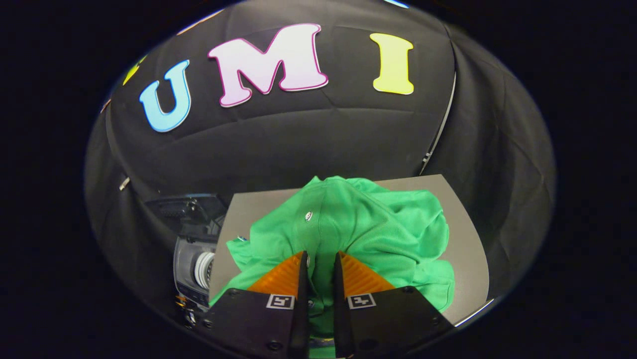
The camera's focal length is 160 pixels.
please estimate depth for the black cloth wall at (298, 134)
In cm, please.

about 53.3cm

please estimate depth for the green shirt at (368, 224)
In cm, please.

about 15.1cm

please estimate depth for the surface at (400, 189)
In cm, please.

about 23.8cm

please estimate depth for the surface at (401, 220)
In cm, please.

about 15.2cm

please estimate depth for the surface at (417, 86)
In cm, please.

about 40.7cm

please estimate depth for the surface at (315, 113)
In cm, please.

about 48.2cm

